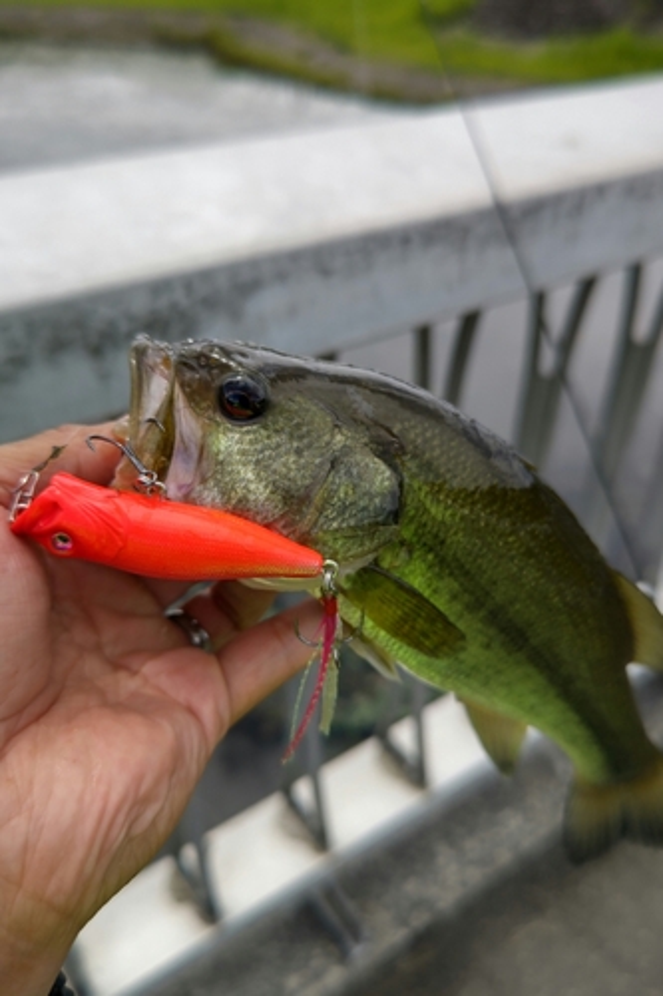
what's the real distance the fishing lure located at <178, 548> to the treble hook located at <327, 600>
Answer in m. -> About 0.041 m.
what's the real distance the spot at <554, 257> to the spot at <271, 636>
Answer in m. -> About 0.151 m.
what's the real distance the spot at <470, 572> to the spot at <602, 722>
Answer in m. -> About 0.067 m.
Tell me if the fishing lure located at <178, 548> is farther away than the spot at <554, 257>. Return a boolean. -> False
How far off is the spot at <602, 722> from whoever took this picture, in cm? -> About 29.5 cm.
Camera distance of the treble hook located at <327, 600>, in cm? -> About 24.6 cm.
